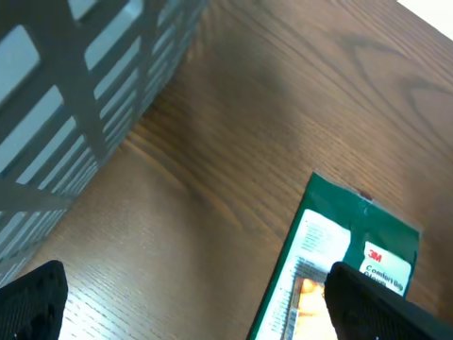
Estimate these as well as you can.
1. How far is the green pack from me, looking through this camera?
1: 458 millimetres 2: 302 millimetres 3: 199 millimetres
2
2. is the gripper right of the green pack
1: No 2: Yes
1
